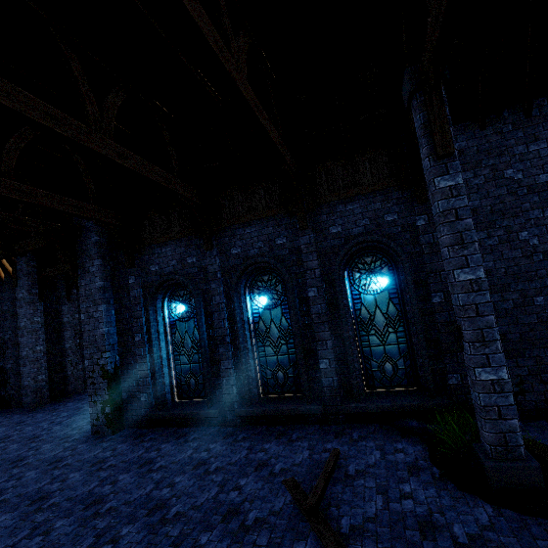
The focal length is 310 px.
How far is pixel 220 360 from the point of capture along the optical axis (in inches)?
368

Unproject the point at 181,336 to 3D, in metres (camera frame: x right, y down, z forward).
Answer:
(-3.09, 2.07, 10.30)

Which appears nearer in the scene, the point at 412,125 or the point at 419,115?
the point at 419,115

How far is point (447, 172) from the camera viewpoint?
17.5 ft

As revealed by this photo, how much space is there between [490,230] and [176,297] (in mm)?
9061

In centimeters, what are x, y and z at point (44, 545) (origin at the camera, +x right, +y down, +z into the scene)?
(-378, 447, 504)

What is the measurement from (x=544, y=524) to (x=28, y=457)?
11886mm

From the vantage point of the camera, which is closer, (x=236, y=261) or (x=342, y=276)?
(x=342, y=276)

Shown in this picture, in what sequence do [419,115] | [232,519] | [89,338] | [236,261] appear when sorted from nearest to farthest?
[232,519]
[419,115]
[236,261]
[89,338]

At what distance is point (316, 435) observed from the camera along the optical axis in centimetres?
779

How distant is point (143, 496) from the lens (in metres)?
6.10

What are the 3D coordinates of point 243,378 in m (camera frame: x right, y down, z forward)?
(-0.89, 2.97, 8.87)

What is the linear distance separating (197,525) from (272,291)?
5.79 m

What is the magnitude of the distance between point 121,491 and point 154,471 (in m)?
0.81

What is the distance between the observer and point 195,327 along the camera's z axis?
33.3 feet

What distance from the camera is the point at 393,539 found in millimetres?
4269

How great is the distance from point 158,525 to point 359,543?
128 inches

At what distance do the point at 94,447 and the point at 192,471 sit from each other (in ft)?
13.5

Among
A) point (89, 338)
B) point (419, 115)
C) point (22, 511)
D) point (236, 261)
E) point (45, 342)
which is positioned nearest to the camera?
point (419, 115)

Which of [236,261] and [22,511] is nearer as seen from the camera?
[22,511]

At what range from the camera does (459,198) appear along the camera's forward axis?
5260 millimetres

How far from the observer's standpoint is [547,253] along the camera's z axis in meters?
7.20

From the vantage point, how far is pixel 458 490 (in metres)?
5.09
